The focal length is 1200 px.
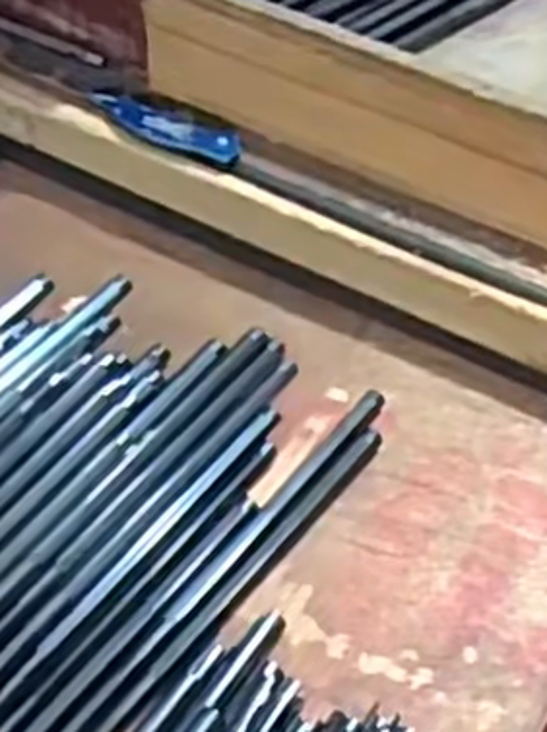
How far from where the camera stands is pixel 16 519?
50.2 cm

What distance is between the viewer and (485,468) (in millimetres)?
576

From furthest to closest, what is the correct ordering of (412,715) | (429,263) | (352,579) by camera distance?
(429,263)
(352,579)
(412,715)

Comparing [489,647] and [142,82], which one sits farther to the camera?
[142,82]

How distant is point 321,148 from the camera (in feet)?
2.19

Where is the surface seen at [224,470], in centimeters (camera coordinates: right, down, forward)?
(-2.3, 4.9, 55.5)

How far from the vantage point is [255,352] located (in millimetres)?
581

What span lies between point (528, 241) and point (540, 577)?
184mm

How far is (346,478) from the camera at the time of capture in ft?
1.85

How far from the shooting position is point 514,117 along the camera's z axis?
0.60 meters

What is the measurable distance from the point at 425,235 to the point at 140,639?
26.2cm

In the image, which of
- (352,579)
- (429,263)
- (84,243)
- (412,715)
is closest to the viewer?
(412,715)

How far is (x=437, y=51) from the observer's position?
0.76 meters

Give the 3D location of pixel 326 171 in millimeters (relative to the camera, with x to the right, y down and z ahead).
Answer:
(30, -105, 670)

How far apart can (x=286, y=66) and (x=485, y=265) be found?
0.499 feet

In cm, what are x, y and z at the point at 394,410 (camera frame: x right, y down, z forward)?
(6.0, 2.2, 59.5)

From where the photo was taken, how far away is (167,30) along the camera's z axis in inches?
26.77

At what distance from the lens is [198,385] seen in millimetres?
566

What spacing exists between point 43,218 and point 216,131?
11.1 cm

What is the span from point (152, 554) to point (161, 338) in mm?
148

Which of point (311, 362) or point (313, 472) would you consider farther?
point (311, 362)

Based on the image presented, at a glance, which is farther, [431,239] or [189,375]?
[431,239]

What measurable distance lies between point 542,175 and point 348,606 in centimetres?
24.2
